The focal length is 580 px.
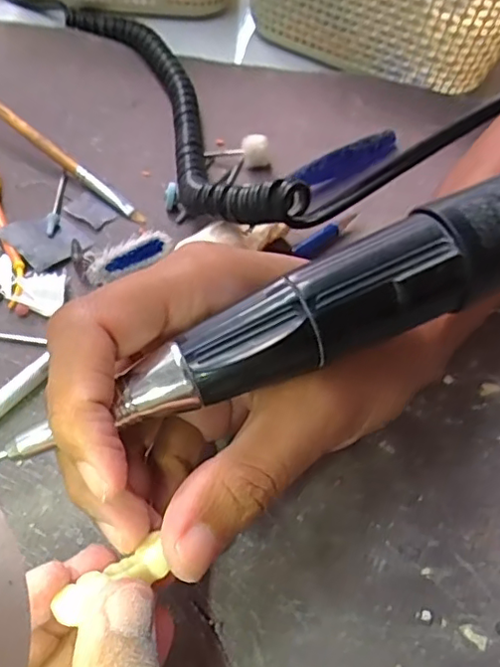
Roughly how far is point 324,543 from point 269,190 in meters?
0.12

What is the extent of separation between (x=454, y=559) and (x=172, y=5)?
1.210 feet

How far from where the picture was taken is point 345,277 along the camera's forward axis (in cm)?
15.1

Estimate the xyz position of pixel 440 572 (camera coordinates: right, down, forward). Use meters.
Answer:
(0.063, 0.082, 0.203)

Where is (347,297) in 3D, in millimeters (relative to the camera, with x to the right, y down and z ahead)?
(22, -8, 149)

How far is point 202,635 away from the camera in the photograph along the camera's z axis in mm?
176

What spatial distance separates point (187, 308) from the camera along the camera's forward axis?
15.6 centimetres

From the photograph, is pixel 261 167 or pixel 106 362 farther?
pixel 261 167

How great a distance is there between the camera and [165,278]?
15.5cm

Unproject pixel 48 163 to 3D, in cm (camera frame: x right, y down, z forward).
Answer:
(-10.8, -8.7, 30.5)

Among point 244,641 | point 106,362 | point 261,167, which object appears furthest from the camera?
point 261,167

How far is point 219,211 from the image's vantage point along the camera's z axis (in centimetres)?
23.9

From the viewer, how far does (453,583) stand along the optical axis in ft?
0.66

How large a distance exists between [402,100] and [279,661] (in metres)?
0.31

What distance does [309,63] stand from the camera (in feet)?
1.31

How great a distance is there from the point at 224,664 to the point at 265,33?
1.217 feet

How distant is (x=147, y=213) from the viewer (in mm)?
295

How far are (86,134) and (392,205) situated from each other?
16.7cm

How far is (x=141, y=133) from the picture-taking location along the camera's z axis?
332mm

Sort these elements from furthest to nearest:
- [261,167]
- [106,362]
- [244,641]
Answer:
1. [261,167]
2. [244,641]
3. [106,362]

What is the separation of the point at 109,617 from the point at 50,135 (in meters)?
0.28

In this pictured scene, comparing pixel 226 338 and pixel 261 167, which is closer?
pixel 226 338
